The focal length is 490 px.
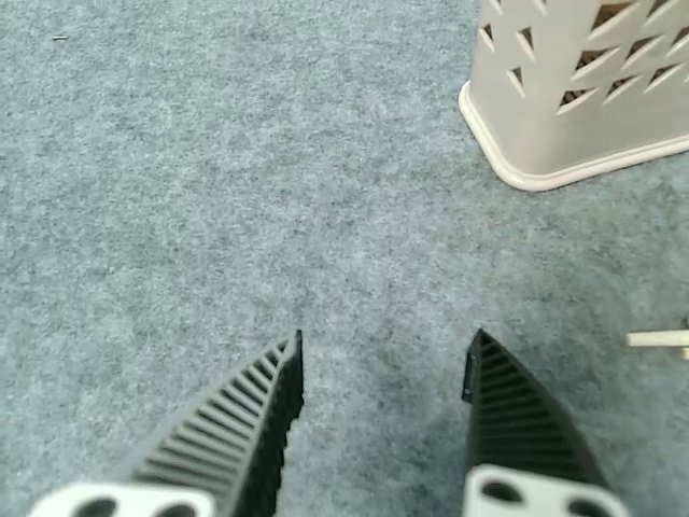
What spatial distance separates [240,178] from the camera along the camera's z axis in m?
0.194

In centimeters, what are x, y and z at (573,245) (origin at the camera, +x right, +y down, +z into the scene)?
(8.6, -0.3, 17.8)

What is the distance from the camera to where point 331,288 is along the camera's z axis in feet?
0.577

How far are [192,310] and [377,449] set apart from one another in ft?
0.261

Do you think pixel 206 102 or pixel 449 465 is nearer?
pixel 449 465

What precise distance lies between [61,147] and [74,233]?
4.5 centimetres

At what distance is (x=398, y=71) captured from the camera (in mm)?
211

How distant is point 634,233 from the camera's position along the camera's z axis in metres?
0.179

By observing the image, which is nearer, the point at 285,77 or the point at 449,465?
the point at 449,465

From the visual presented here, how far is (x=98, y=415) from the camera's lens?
16.2cm

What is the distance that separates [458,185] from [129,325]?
0.431ft

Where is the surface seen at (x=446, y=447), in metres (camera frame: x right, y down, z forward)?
(0.035, 0.062, 0.156)

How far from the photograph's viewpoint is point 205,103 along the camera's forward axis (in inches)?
8.36

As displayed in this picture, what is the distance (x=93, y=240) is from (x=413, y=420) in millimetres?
135

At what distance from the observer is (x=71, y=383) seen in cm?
16.6

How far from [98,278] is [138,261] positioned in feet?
0.050

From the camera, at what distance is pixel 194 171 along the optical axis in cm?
19.7

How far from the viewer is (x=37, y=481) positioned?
15.3cm

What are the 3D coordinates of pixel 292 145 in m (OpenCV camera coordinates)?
(-0.018, -0.044, 0.199)

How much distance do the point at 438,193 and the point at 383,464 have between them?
0.323ft
